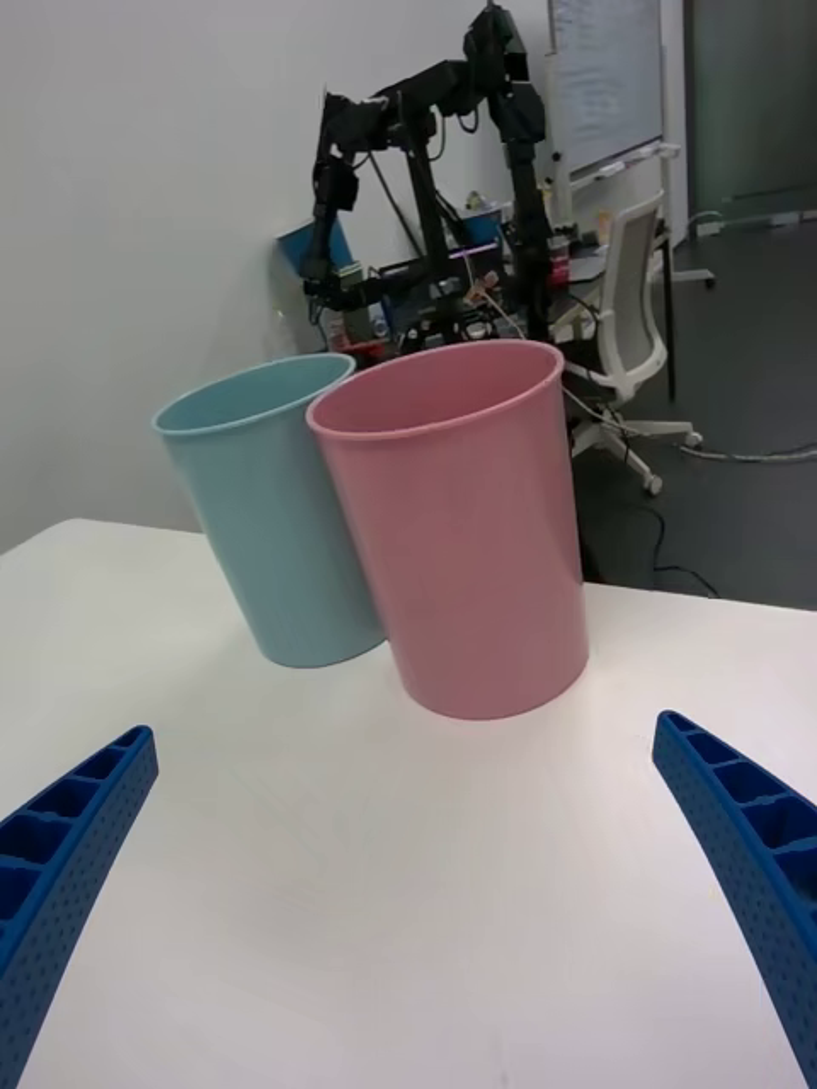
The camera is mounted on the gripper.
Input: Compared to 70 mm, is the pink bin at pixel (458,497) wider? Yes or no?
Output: yes
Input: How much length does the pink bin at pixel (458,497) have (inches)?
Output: My estimate is 10.4 in.
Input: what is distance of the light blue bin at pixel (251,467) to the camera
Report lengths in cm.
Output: Approximately 46.7 cm.
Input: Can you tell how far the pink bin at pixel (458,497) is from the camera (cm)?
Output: The depth is 37.5 cm.
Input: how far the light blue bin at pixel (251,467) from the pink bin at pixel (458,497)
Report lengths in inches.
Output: roughly 6.6 in
